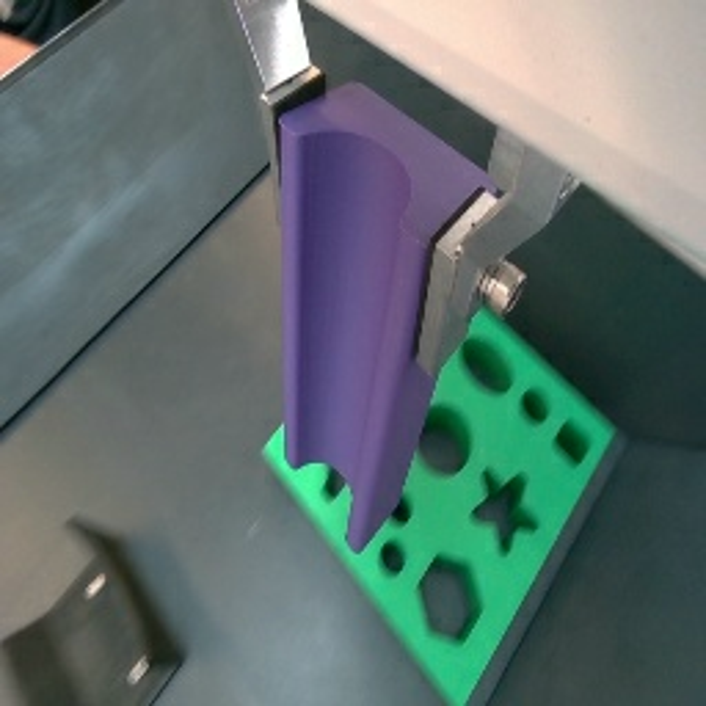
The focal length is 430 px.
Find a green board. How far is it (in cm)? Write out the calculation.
Position in the image: (508, 453)
Edges: (357, 577), (589, 404)
Size in the image = sqrt((589 - 357)^2 + (577 - 404)^2) = 289 px
Physical size ≈ 24.5 cm
Depth = focal length * physical size / size in the image = 430 * 24.5 / 289 = 36.5 cm
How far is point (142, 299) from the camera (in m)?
0.528
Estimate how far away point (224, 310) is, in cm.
51.5
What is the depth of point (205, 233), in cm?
55.6
